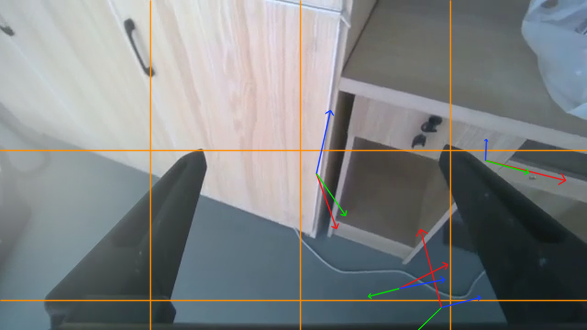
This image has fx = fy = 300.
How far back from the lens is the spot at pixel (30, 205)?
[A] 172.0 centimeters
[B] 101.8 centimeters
[B]
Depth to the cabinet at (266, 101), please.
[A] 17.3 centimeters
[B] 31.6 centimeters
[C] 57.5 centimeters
[C]
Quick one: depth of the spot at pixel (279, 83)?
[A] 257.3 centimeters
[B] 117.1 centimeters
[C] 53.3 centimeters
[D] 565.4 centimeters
[C]
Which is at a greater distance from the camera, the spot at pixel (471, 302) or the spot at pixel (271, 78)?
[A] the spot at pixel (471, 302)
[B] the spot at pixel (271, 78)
[A]
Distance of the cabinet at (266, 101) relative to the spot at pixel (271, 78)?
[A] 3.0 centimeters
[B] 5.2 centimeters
[B]
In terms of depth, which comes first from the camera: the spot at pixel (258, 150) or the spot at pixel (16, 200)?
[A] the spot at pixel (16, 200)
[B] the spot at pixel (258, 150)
[B]
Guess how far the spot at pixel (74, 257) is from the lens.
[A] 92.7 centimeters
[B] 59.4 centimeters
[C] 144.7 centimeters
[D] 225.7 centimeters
[A]
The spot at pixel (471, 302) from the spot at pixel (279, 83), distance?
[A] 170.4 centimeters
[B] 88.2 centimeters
[B]
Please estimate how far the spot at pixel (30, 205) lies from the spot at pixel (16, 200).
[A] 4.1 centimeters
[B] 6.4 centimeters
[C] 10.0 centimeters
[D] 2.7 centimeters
[C]
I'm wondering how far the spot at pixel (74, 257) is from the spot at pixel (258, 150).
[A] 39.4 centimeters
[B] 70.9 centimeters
[B]
